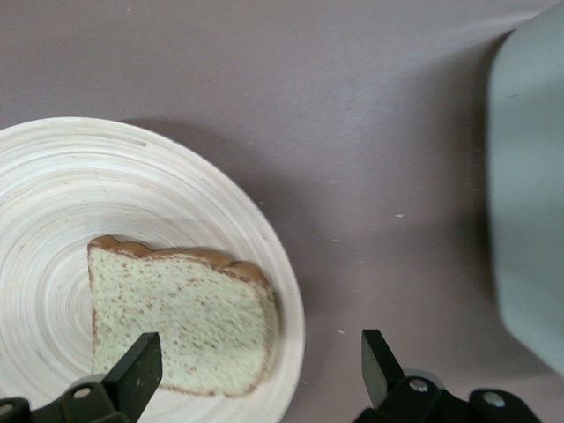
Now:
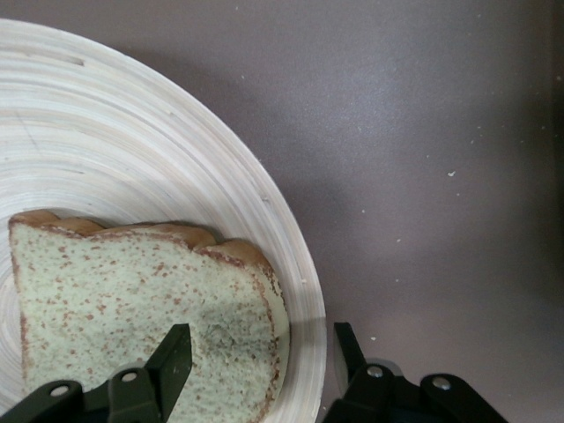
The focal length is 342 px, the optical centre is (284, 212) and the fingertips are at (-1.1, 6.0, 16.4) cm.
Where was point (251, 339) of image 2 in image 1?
[253, 330]
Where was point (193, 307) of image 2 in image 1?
[214, 307]
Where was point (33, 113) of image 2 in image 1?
[106, 172]
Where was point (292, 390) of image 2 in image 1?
[280, 365]
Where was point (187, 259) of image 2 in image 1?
[211, 275]
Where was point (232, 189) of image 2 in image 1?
[241, 228]
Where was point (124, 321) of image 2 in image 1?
[166, 315]
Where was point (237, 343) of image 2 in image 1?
[243, 332]
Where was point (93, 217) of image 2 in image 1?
[142, 241]
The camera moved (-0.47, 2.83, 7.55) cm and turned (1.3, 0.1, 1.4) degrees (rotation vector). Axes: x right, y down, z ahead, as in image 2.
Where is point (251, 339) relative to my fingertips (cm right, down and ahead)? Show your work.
Match in image 1: (253, 330)
Lens distortion: small
With the camera's turn undone = (253, 330) rotated by (-1.3, -0.1, -1.4) degrees = (255, 340)
Shift in x = 255 - 251 = 4 px, too small to triangulate
Depth ≈ 16.0 cm
Right of the camera = (x - centre x) * depth / focal length = (251 - 284) * 16.0 / 342 = -1.5 cm
Down from the camera = (y - centre y) * depth / focal length = (339 - 212) * 16.0 / 342 = 5.9 cm
From the fingertips = (right, down, depth) - fingertips = (-1.5, 5.9, 16.0) - (-1.1, 6.0, 16.4) = (-0.4, -0.1, -0.4) cm
Is that point where the fingertips would close? yes
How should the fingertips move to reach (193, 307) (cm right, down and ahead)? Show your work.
Match in image 1: (214, 307)
Lens distortion: small
With the camera's turn undone = (214, 307) rotated by (-1.3, -0.1, -1.4) degrees = (215, 317)
Shift in x = 215 - 193 = 22 px
Pixels from centre = 215 - 284 = -69 px
Depth = (focal length * move right - pixels from centre * move ahead) / shift = (342 * (-0.47) - (-69) * 7.55) / 22 = (-160.74 - (-520.95)) / 22 = 360.21 / 22 = 16.4 cm
Right of the camera = (x - centre x) * depth / focal length = (193 - 284) * 16.4 / 342 = -4.4 cm
Down from the camera = (y - centre y) * depth / focal length = (307 - 212) * 16.4 / 342 = 4.6 cm
From the fingertips = (right, down, depth) - fingertips = (-4.4, 4.6, 16.4) - (-1.1, 6.0, 16.4) = (-3.3, -1.4, 0.0) cm
Is that point where the fingertips would close? maybe
